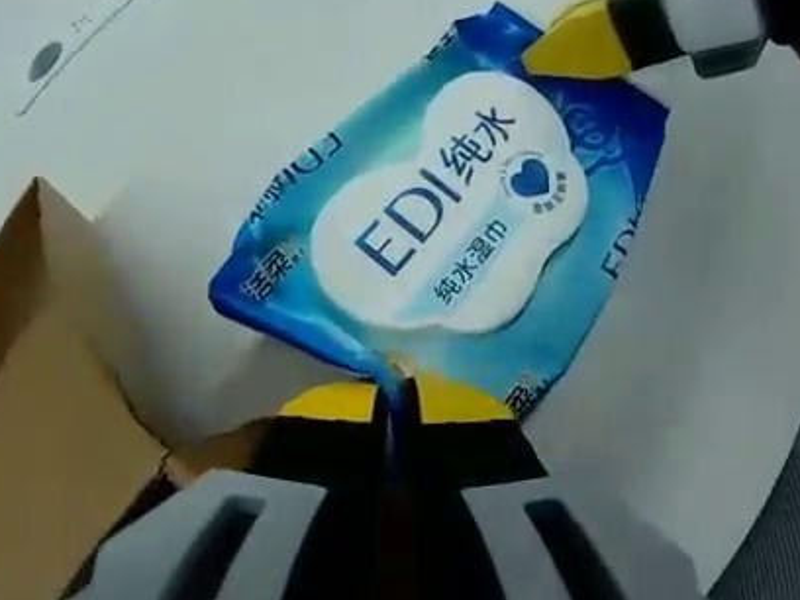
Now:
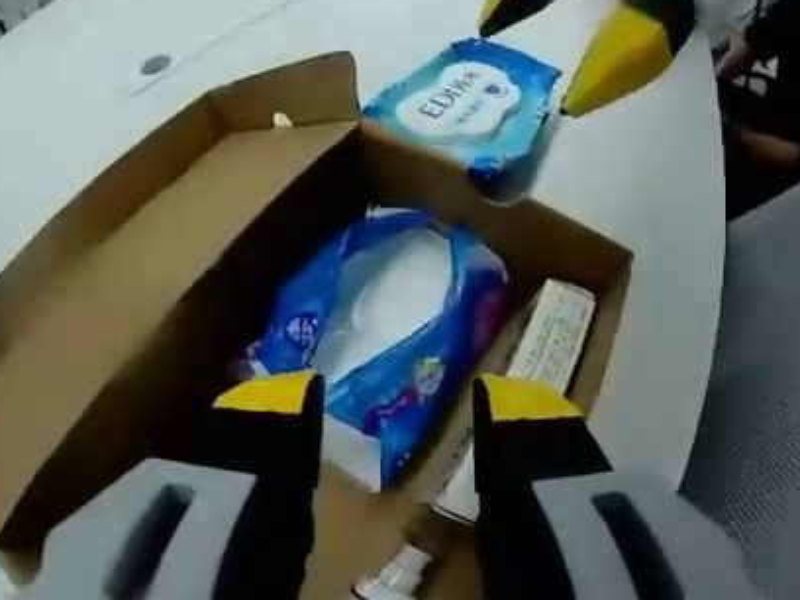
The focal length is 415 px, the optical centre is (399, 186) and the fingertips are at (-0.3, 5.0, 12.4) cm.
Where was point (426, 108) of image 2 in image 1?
[375, 239]
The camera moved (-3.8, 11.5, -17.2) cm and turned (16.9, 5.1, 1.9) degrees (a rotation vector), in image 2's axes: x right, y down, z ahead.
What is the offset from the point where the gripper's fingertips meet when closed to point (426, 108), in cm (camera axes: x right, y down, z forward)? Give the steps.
In image 1: (375, 239)
Lens distortion: small
Without the rotation = (375, 239) rotated by (-16.9, -5.1, -1.9) degrees = (338, 375)
Disparity in y = 375 - 108 = 267 px
Pixels from centre = 375 - 186 = 189 px
Depth = (focal length * move down - pixels from centre * move ahead) / disparity = (415 * 11.5 - 189 * (-17.2)) / 267 = (4772.5 - (-3250.8)) / 267 = 8023.3 / 267 = 30.0 cm
Right of the camera = (x - centre x) * depth / focal length = (426 - 399) * 30.0 / 415 = 2.0 cm
Down from the camera = (y - centre y) * depth / focal length = (108 - 186) * 30.0 / 415 = -5.6 cm
From the fingertips = (right, down, depth) - fingertips = (2.0, -5.6, 30.0) - (-0.3, 5.0, 12.4) = (2.3, -10.6, 17.6) cm
Would closing now pinch that exact spot? no
